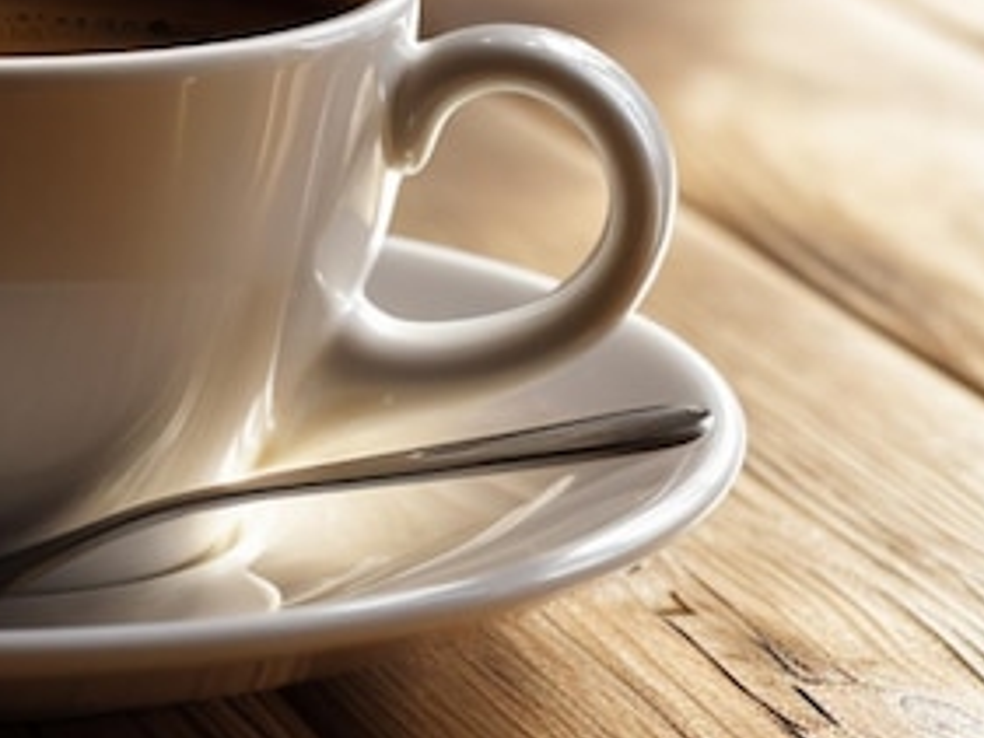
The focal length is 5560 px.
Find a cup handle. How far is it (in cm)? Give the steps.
Location: (593, 278)
Edges: (449, 382), (590, 47)
Apparent size = √((590 - 449)² + (382 - 47)²) = 363 px
Physical size ≈ 3.6 cm
Distance = focal length · physical size / apparent size = 5560 · 3.6 / 363 = 55.1 cm
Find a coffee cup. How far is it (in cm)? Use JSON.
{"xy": [29, 204], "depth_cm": 52.3}
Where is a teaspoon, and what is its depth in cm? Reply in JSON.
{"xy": [250, 491], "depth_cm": 53.3}
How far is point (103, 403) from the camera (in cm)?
53.6
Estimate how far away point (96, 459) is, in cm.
54.1
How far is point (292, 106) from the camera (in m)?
0.53
